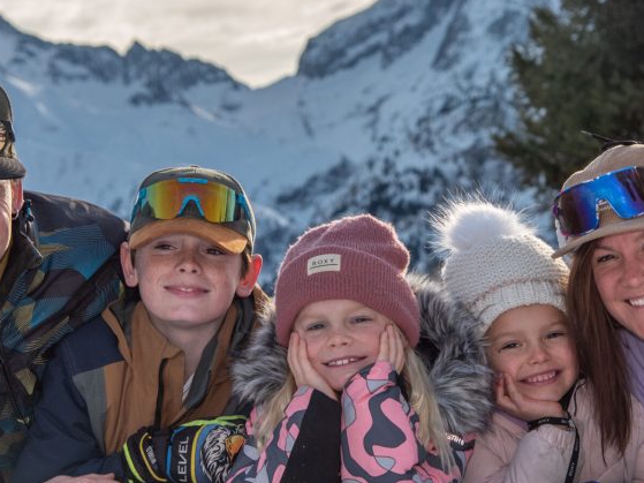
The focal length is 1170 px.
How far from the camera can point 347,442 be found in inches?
127

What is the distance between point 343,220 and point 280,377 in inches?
20.3

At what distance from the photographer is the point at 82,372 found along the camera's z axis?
12.2ft

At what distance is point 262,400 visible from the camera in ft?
11.4

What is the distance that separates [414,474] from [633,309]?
2.73 ft

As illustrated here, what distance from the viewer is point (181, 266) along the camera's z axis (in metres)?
3.75

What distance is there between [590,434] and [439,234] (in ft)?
3.15

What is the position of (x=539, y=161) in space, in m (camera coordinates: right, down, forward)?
(2.59, -0.95, 13.78)

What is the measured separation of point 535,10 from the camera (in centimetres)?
1409

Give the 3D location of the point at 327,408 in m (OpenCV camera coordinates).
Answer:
(0.02, 0.46, 3.24)

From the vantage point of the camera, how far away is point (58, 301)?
12.4ft

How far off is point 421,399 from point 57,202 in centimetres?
158

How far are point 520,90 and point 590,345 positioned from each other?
449 inches

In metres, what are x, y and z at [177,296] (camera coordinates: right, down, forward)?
(-0.46, 0.18, 3.76)

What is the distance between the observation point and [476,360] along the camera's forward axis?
3528 mm

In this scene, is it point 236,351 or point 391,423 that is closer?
point 391,423

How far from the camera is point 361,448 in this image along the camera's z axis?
126 inches

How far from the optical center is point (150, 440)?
355 centimetres

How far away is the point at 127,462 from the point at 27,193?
1.08 metres
